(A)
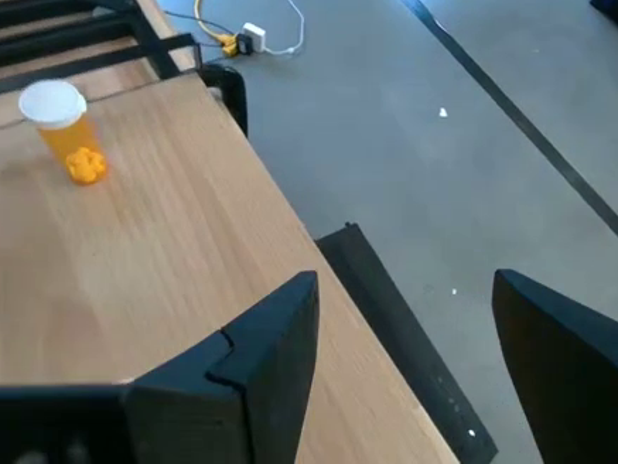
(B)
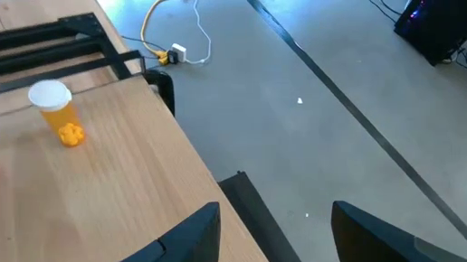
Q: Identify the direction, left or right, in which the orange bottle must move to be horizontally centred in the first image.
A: Right.
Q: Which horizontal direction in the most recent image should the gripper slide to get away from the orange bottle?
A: Right.
